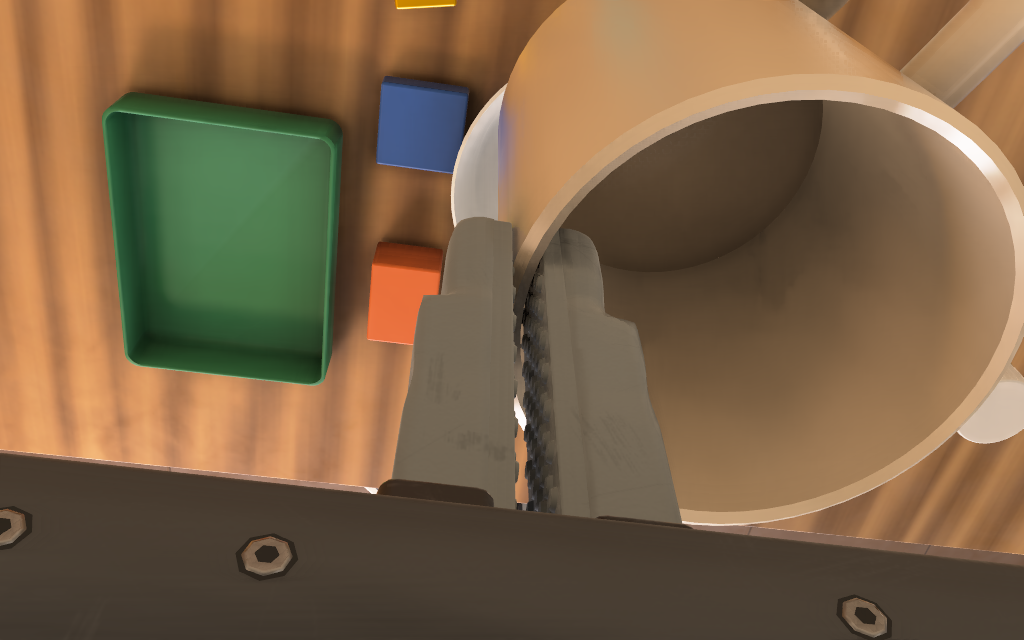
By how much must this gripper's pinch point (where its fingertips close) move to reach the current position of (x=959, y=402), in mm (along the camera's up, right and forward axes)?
(-25, 85, 4)

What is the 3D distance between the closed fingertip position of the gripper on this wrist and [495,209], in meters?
0.42

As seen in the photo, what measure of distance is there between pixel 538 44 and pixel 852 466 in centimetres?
12.0

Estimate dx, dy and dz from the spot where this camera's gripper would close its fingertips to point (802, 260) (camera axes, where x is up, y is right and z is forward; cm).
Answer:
(0.6, 7.6, 6.8)

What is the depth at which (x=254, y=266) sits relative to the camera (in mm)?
616

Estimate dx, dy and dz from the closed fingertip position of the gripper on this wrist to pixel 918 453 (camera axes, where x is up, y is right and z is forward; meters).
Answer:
(-0.036, 0.080, 0.009)

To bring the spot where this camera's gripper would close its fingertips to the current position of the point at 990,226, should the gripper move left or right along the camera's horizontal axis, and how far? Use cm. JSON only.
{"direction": "right", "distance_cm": 8.4}

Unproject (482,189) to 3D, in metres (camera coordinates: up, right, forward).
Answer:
(0.084, -0.019, 0.566)

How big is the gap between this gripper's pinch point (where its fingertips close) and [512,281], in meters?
0.02

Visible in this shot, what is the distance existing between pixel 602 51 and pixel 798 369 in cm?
9.0

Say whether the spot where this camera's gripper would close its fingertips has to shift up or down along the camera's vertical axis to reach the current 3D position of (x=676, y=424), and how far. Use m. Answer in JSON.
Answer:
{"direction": "down", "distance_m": 0.034}

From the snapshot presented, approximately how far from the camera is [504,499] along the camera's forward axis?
0.324 feet

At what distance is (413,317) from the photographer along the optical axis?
60.3 centimetres

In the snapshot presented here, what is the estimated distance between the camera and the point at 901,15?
0.53 metres

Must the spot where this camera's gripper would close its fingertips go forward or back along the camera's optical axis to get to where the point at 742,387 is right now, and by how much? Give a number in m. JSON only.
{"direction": "forward", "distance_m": 0.049}

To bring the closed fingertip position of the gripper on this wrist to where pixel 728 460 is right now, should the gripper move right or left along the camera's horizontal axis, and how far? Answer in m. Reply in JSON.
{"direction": "right", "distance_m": 0.047}

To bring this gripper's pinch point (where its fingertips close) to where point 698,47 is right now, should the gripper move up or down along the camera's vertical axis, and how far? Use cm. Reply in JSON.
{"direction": "up", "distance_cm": 3.7}

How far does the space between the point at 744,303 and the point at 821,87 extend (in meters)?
0.11

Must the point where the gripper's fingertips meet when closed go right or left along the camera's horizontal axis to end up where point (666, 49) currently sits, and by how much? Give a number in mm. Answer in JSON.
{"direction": "right", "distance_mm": 26}

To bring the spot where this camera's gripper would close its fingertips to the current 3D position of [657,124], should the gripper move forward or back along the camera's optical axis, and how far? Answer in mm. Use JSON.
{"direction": "back", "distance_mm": 30}
